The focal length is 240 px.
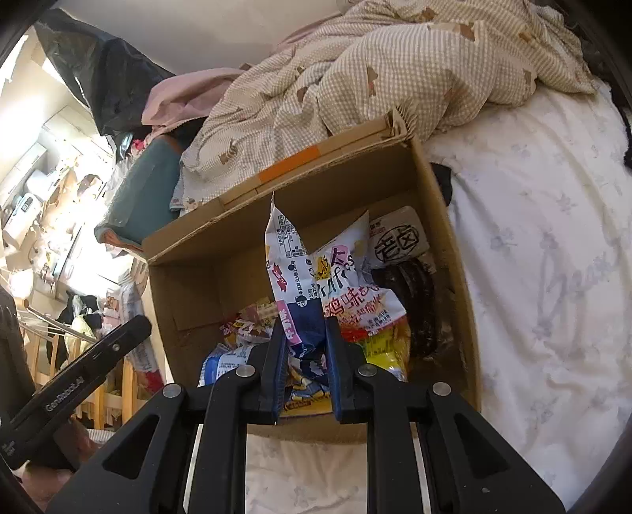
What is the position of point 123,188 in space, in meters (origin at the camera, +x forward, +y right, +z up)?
(0.490, -0.486, 0.198)

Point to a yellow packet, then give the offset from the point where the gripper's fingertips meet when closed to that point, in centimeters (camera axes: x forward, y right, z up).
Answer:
(387, 351), offset (3.1, 5.7, -2.7)

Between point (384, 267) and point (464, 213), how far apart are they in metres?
0.12

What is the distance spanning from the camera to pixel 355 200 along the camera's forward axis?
8.14 inches

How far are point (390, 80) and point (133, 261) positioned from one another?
298.1 cm

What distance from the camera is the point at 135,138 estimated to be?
714 mm

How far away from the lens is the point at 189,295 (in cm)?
27.0

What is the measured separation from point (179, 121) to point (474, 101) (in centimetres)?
87.5

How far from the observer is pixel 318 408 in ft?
0.60

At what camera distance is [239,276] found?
11.58 inches

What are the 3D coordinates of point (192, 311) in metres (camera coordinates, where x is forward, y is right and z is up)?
(0.270, -0.137, -0.058)

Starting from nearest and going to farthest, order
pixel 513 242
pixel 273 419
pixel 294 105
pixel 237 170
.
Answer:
1. pixel 273 419
2. pixel 513 242
3. pixel 294 105
4. pixel 237 170

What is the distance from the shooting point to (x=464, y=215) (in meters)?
0.22

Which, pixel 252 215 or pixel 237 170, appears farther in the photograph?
pixel 237 170

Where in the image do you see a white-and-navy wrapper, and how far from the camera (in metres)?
[294,292], 0.110 metres

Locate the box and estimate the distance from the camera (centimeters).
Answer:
(197,292), 28.2 centimeters

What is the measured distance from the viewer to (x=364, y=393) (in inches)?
2.72

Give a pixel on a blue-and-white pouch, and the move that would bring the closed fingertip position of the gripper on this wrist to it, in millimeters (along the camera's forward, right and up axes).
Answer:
[224,360], offset (83, -79, -57)

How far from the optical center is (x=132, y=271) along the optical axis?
2.22m

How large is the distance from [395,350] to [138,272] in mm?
2667

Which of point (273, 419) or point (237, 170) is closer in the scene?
point (273, 419)
